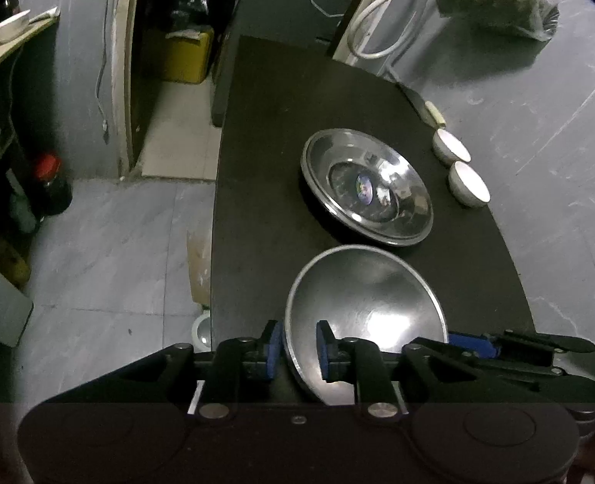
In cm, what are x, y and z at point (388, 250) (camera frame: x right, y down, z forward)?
(9.6, 0.8, 29.6)

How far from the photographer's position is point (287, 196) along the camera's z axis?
288mm

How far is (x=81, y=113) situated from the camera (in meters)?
0.753

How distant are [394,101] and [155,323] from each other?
94.2 cm

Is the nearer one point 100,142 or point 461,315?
point 461,315

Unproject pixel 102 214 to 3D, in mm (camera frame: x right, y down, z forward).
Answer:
(-786, -122, 965)

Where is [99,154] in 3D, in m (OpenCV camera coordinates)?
(-0.814, -0.375, 0.941)

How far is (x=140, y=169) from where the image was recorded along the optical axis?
3.702 ft

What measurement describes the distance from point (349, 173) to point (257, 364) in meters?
0.273

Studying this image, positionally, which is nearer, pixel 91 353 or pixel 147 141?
pixel 91 353

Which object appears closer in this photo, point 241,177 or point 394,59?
point 241,177

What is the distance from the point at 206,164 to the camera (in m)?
1.270

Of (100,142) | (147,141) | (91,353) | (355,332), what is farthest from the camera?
(147,141)

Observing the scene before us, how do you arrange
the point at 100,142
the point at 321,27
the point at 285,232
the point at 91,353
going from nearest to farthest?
the point at 285,232
the point at 91,353
the point at 100,142
the point at 321,27

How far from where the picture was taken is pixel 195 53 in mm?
1359

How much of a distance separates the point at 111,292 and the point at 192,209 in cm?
46.8

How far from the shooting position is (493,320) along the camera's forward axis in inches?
12.13

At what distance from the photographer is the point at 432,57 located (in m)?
0.602

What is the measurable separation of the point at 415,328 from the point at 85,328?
98.7cm

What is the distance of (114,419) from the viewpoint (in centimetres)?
4.5

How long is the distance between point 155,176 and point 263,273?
1.132 metres

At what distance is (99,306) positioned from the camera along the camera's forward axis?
0.795m

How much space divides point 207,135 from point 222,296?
1370mm
